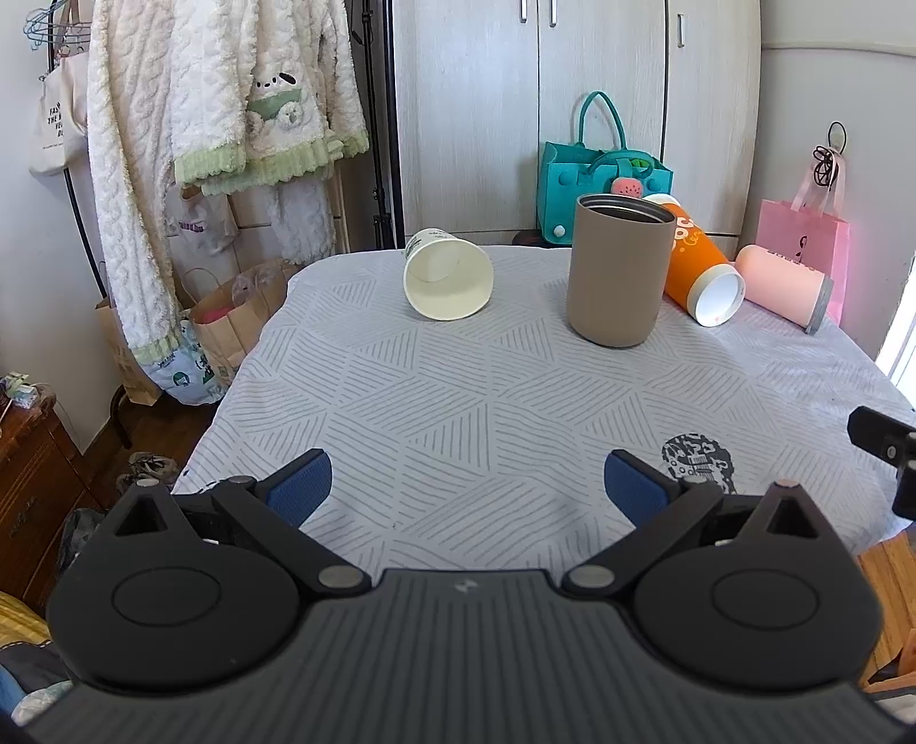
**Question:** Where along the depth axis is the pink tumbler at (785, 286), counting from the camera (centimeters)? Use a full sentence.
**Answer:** The camera is separated from the pink tumbler at (785, 286) by 33.8 cm.

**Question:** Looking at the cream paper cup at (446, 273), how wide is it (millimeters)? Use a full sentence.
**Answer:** The cream paper cup at (446, 273) measures 75 mm across.

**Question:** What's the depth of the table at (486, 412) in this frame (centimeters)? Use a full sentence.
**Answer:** The table at (486, 412) is at a depth of 26.1 cm.

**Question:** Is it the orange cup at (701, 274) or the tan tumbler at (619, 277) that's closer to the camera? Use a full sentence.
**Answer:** Looking at the orange cup at (701, 274) and the tan tumbler at (619, 277), the camera sits closer to the tan tumbler.

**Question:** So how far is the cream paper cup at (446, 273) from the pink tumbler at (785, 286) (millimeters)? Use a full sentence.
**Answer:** A string stretched from the cream paper cup at (446, 273) to the pink tumbler at (785, 286) would measure 338 mm.

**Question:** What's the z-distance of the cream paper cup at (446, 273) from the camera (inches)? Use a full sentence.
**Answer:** The cream paper cup at (446, 273) is at a depth of 13.4 in.

